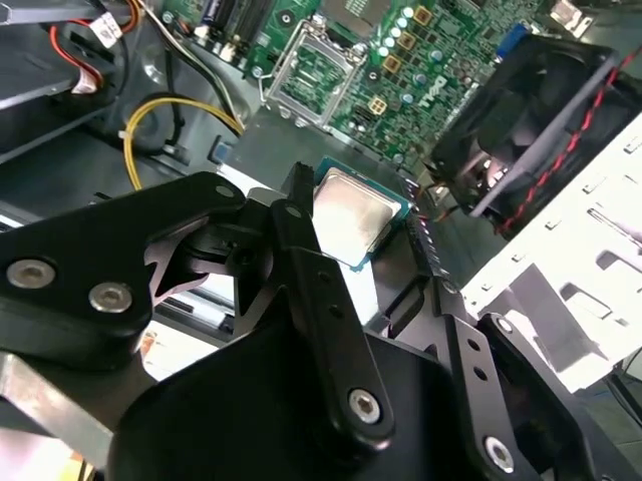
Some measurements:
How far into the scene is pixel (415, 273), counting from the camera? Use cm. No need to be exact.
12 centimeters
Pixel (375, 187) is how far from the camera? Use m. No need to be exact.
0.14 meters
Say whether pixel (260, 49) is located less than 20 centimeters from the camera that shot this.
no
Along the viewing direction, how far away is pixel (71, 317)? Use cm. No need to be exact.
6 centimeters
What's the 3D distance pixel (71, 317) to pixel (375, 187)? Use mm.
105 millimeters
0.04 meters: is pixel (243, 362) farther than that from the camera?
yes
